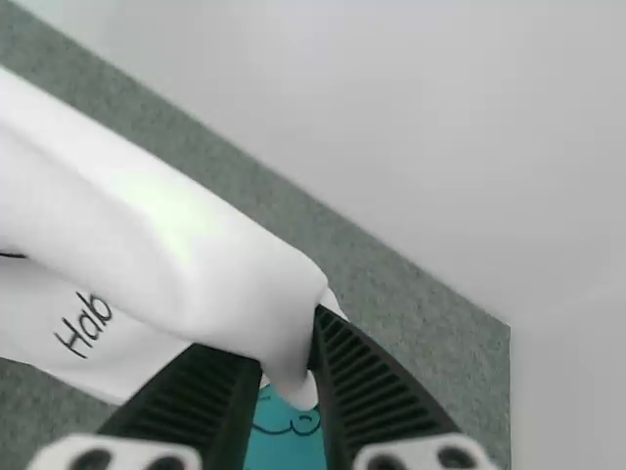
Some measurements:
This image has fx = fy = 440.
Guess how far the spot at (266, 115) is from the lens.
In this image, the depth of the spot at (266, 115) is roughly 49.7 cm.
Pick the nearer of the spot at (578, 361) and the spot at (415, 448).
Of the spot at (578, 361) and the spot at (415, 448), the shallower in depth is the spot at (415, 448).
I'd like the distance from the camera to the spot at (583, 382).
The estimated depth of the spot at (583, 382) from the camera is 52.5 cm.
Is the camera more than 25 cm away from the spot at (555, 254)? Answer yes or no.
yes
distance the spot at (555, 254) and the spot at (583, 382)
Going straight from the spot at (555, 254) to the spot at (583, 382) covers 15.5 cm.
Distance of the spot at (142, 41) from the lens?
The camera is separated from the spot at (142, 41) by 46.8 cm.
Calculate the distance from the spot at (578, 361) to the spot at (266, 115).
Measured in 3D, the distance from the spot at (578, 361) to the spot at (266, 115) is 47.9 cm.
